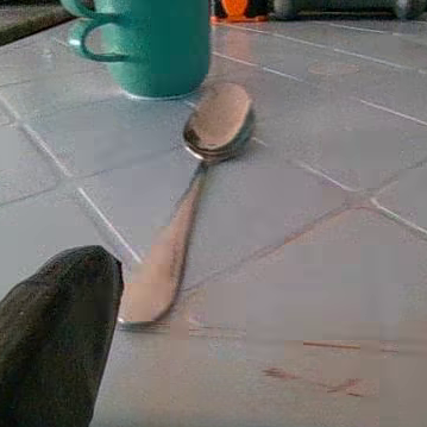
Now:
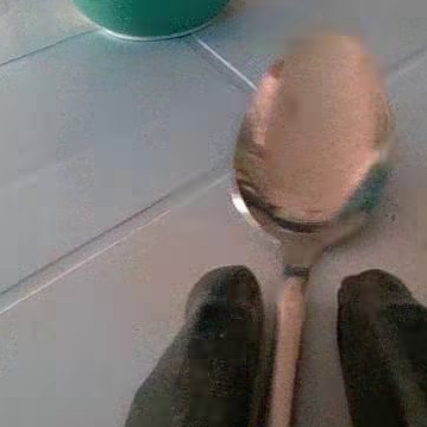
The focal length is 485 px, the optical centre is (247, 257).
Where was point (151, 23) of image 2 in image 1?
[159, 90]
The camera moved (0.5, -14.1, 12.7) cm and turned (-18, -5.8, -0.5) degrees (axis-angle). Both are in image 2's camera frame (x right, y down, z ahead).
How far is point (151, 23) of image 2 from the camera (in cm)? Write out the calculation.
In image 1: (159, 90)
Lens distortion: small
Without the rotation = (159, 90) rotated by (18, 5.8, 0.5) degrees = (200, -105)
Disparity in y = -105 − 23 = -128 px
Pixels from centre = -105 − 257 = -362 px
Depth = (focal length × move down − pixels from centre × move ahead) / disparity = (485 × (-14.1) − (-362) × 12.7) / (-128) = (-6838.5 − (-4597.4)) / (-128) = -2241.1 / (-128) = 17.5 cm
